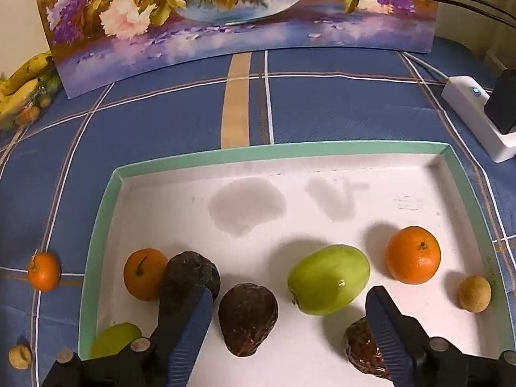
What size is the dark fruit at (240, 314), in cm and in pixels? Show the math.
Physical size ~ 3.4 cm
Edge pixels: (221, 299), (268, 335)
Apparent size = sqrt((268 - 221)**2 + (335 - 299)**2) = 59 px
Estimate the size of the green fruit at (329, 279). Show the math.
Physical size ~ 4.8 cm
Edge pixels: (293, 298), (367, 260)
Apparent size = sqrt((367 - 293)**2 + (298 - 260)**2) = 83 px
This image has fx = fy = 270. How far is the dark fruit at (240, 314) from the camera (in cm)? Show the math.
Distance = focal length * physical size / apparent size = 270 * 3.4 / 59 = 15.6 cm
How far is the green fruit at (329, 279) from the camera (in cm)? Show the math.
Distance = focal length * physical size / apparent size = 270 * 4.8 / 83 = 15.6 cm
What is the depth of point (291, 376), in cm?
15.2
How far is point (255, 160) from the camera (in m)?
0.211
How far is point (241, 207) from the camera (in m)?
0.210
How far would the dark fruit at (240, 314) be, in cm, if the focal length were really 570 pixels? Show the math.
Distance = focal length * physical size / apparent size = 570 * 3.4 / 59 = 32.8 cm
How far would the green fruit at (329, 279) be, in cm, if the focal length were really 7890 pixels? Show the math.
Distance = focal length * physical size / apparent size = 7890 * 4.8 / 83 = 456.3 cm
